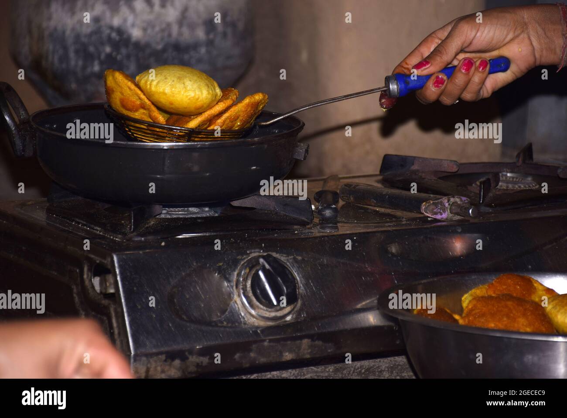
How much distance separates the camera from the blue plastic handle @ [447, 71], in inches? 45.5 inches
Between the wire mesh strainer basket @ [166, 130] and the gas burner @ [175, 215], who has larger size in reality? the gas burner
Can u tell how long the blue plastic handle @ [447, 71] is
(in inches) 4.8 inches
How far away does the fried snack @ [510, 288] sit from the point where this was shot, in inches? 34.6 inches
